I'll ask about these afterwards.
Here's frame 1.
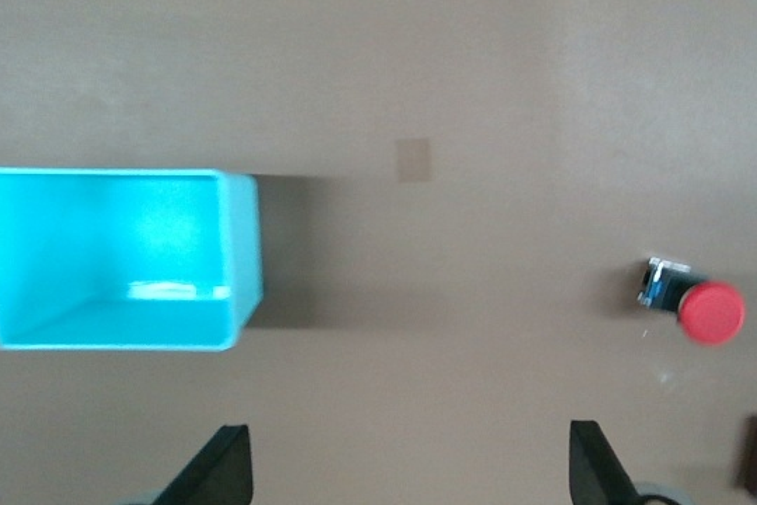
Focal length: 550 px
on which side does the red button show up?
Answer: Right.
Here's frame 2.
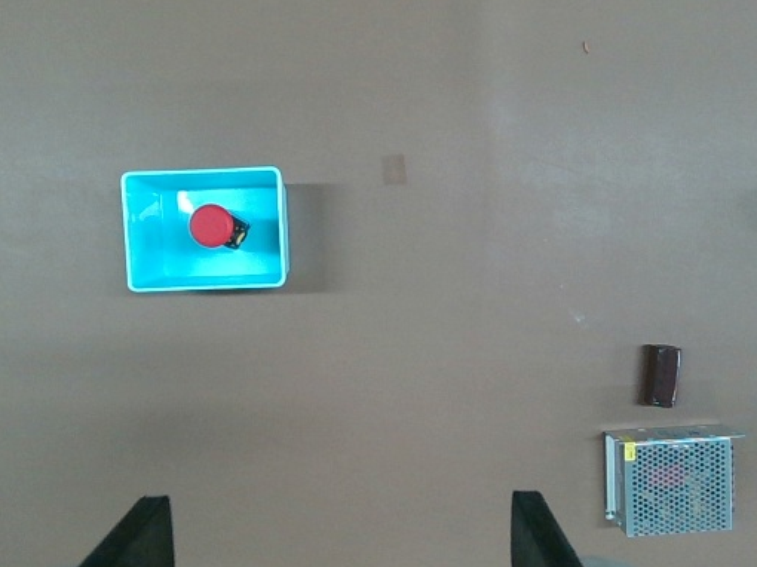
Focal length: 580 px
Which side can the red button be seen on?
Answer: Left.
